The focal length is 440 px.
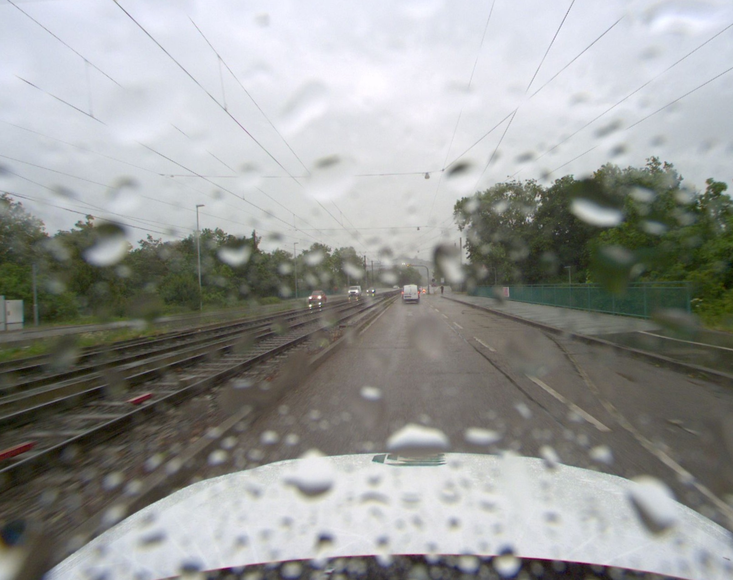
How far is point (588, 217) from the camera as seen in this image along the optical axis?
52.8m

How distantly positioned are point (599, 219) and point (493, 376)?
50.3 meters

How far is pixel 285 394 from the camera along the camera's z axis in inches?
258

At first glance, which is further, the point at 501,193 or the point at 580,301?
the point at 501,193

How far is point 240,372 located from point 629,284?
17434mm

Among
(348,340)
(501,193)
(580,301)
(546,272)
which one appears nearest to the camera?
(348,340)

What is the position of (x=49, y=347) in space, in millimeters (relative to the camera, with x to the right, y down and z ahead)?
(-8119, 1459, 12248)

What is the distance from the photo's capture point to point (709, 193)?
1676cm

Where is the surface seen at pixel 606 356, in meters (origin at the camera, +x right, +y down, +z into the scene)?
(5.15, 1.39, 9.05)

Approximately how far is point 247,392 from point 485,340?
7461mm

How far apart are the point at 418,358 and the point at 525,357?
2.24m

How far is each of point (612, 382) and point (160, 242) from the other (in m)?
70.2

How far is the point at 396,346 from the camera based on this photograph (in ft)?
37.1

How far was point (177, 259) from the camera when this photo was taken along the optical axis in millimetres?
68584

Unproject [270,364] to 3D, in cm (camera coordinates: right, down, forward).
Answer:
(-198, 155, 959)

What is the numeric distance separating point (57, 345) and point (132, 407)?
26.1 ft

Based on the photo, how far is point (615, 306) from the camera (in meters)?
17.1

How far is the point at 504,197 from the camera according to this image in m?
68.2

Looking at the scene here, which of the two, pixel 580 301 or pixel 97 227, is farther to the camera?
pixel 97 227

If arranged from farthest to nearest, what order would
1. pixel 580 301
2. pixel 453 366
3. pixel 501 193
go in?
pixel 501 193 > pixel 580 301 > pixel 453 366

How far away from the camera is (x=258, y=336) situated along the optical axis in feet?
47.5

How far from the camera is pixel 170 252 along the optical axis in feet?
215

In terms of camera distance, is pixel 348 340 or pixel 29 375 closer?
pixel 29 375
